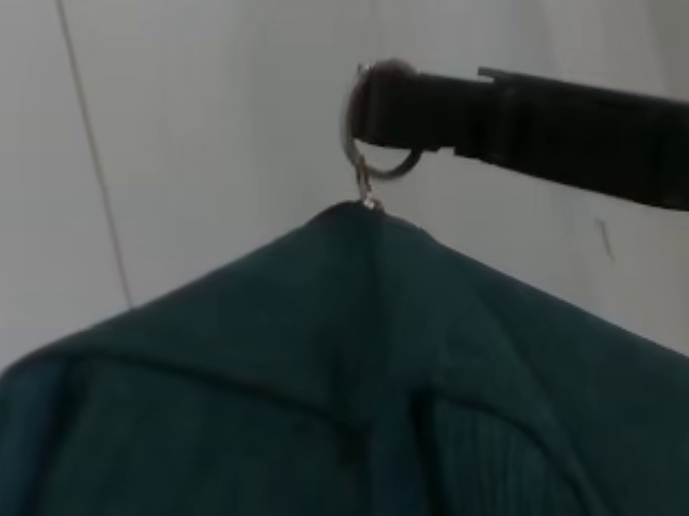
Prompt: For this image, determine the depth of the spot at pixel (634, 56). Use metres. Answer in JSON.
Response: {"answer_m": 1.491}

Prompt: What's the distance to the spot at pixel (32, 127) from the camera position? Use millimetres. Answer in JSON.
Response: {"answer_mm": 656}

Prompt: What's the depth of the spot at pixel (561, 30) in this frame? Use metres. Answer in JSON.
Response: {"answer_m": 1.307}

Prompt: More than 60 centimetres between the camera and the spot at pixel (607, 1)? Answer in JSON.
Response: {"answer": true}

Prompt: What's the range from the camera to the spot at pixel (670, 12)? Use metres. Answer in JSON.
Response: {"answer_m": 1.572}

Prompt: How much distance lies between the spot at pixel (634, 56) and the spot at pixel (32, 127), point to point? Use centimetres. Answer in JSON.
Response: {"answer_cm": 97.0}

